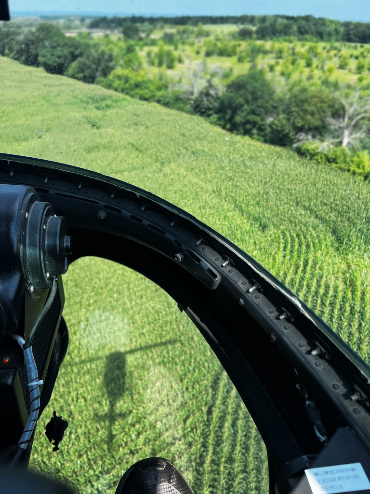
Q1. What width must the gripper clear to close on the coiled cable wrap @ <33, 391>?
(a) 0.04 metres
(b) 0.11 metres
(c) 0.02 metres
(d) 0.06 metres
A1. c

